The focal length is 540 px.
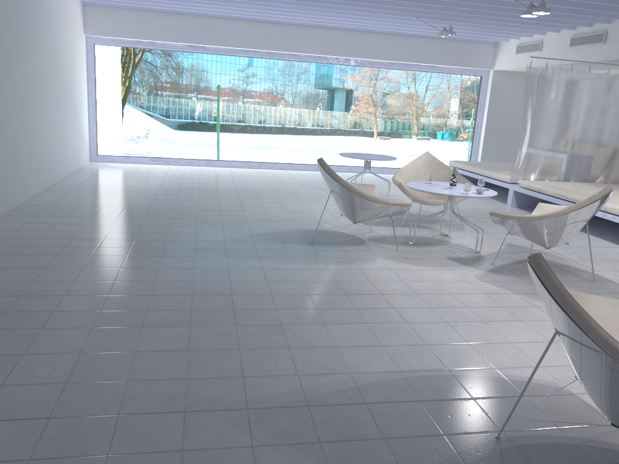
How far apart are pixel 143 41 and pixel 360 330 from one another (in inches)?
290

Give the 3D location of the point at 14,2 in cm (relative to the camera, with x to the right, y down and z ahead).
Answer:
(-293, -228, 532)

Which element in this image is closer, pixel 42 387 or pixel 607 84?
pixel 42 387

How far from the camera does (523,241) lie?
5386mm

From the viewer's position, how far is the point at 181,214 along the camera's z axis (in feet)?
18.2

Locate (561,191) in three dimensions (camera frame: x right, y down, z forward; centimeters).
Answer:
(296, -48, 631)

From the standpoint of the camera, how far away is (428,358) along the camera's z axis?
2.73 meters

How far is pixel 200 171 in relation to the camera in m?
8.71

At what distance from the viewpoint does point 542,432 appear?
7.08 feet

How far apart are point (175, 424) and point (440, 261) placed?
116 inches

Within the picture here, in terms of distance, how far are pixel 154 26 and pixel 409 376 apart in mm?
7760

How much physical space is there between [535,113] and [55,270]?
6.07m

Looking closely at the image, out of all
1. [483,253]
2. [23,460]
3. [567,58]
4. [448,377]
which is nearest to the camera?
[23,460]

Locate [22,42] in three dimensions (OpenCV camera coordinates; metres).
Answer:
(-2.98, -1.97, 5.57)

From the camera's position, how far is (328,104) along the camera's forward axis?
1112cm

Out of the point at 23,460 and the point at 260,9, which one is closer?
the point at 23,460

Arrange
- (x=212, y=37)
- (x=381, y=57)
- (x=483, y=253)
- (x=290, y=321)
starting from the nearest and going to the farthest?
(x=290, y=321), (x=483, y=253), (x=212, y=37), (x=381, y=57)

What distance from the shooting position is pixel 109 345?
2.64 meters

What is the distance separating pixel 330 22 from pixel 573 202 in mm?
4789

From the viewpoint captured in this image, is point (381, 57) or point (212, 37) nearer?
point (212, 37)

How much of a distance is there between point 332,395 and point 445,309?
4.42ft

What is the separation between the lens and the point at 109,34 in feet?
27.7

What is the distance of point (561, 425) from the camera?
2.21 meters
